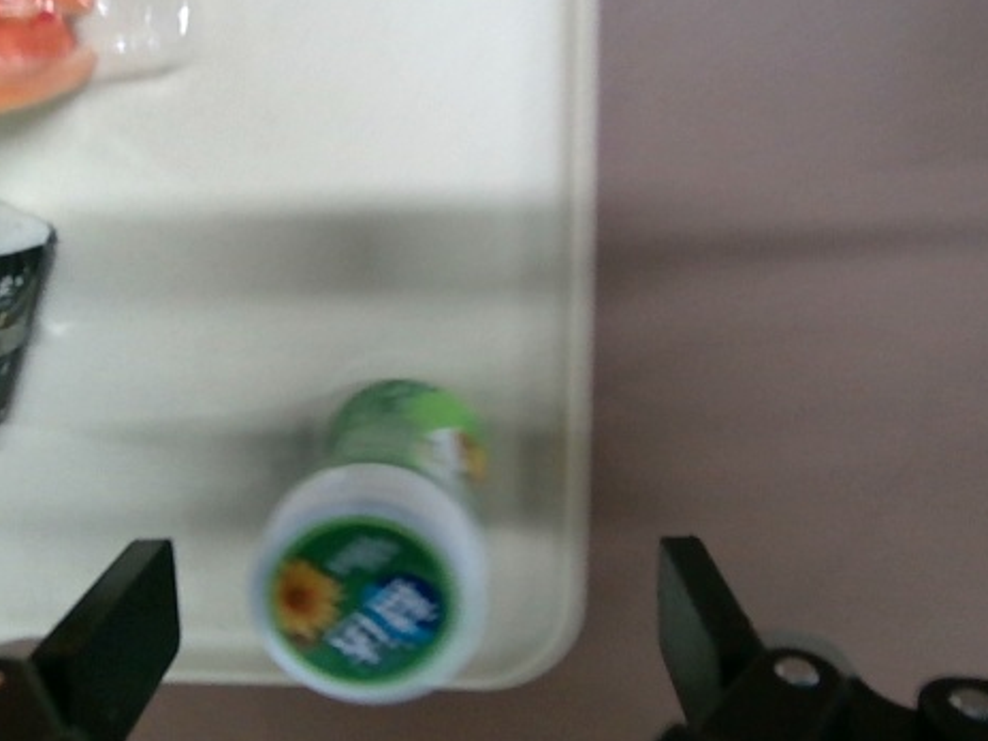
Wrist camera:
> Estimate how much forward motion is left before the fingertips draw even with the cream tray at column 385, row 71. Use a full sentence.
Measured along the approach axis, the fingertips are short of the cream tray at column 385, row 71 by 102 millimeters.
> How far away is the green gum at column 372, row 571 from the hand's fingertips? Use a full sentence.
From the end effector fingertips to the green gum at column 372, row 571 it is 43 millimeters.
> lateral delta fingertips to the cream tray at column 385, row 71
Use a full sentence.
The lateral shift required before the jaws line up with the cream tray at column 385, row 71 is 18 millimeters left.
> As viewed from the wrist camera, by how much is the cream tray at column 385, row 71 above or below the gripper's line? Use a full sentence.
To bring the jaws onto the cream tray at column 385, row 71 vertically in the wrist view, the gripper should travel 98 millimeters up.
